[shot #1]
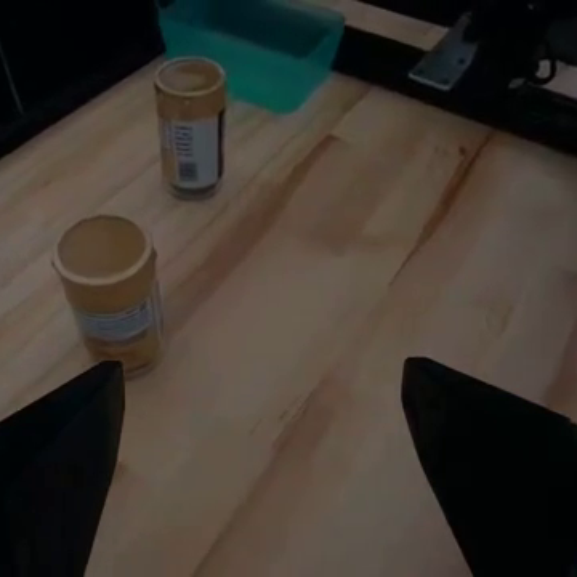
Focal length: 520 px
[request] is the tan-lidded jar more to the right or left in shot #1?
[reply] left
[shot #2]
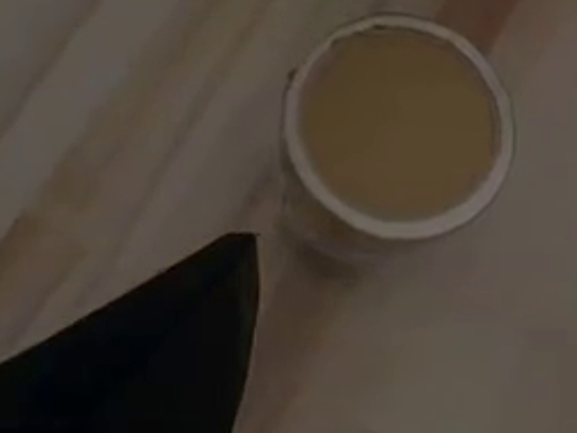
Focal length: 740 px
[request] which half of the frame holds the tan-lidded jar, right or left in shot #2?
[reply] right
